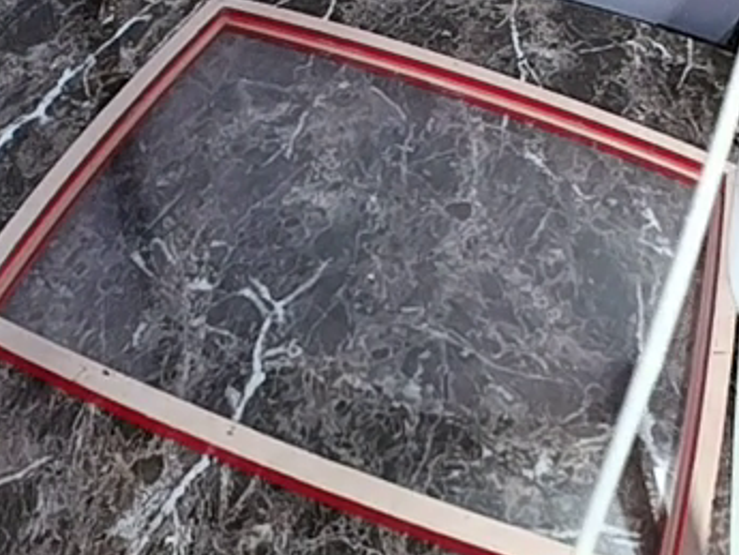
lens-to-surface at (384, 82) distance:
53.8 centimetres.
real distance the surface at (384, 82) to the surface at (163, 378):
27.8 centimetres.
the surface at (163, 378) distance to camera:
38.6 centimetres.
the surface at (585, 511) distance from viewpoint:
35.3 centimetres.
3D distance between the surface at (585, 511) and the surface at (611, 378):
8.6 centimetres.
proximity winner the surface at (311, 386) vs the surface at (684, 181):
The surface at (311, 386).
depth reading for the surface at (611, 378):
40.5 centimetres.
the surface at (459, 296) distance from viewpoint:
43.0 centimetres.
